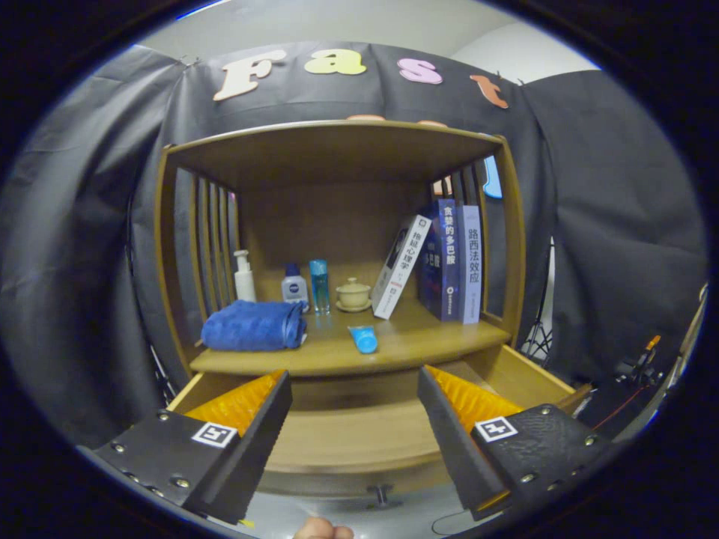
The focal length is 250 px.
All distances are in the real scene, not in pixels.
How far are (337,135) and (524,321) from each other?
3.638 ft

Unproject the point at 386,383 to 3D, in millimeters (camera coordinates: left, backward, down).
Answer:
(-53, -429, 255)

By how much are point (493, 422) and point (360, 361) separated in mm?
276

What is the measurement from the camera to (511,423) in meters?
0.059

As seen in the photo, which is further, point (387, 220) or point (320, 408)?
point (387, 220)

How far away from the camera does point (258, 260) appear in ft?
2.022

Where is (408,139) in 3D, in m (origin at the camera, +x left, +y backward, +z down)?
(-0.079, -0.337, -0.240)

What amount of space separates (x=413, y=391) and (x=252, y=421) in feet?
1.301

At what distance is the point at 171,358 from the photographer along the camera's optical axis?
1.859ft

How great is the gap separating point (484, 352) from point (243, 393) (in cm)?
43.2

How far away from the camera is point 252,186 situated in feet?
1.740

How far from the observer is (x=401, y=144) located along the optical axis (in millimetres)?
363

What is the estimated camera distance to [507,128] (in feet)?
2.377

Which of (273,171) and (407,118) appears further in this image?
(407,118)

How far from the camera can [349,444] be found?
0.270m

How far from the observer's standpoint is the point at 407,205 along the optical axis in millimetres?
660

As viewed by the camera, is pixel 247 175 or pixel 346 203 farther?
pixel 346 203
